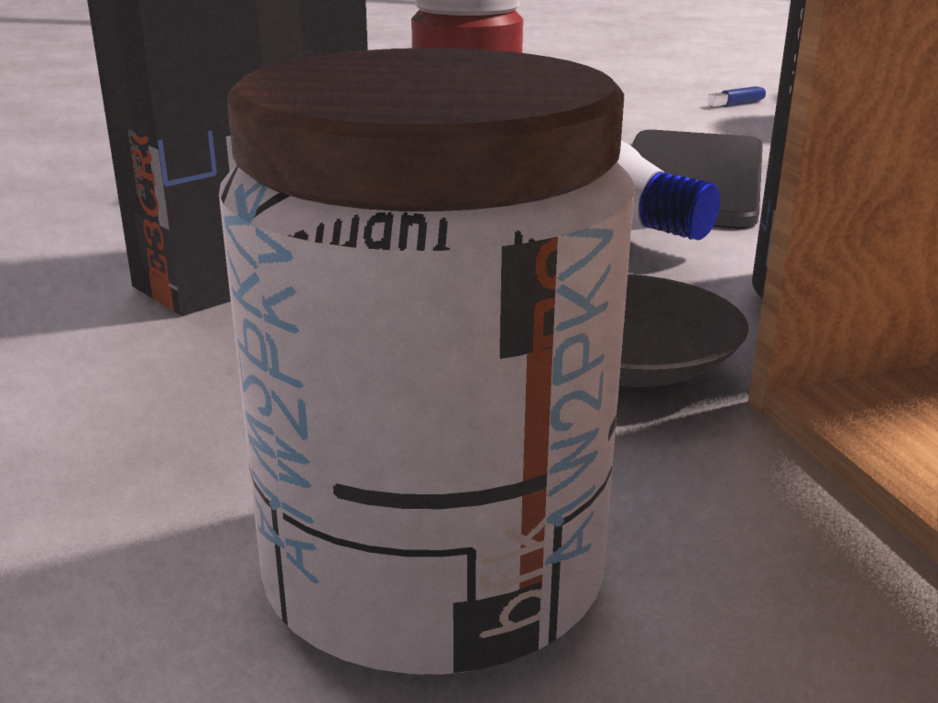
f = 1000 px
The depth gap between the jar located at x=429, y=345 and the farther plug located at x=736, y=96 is 53.6 centimeters.
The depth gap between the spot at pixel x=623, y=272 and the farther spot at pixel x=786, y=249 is 9.8 centimeters.
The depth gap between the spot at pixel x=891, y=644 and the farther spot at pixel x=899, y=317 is 9.5 centimeters.
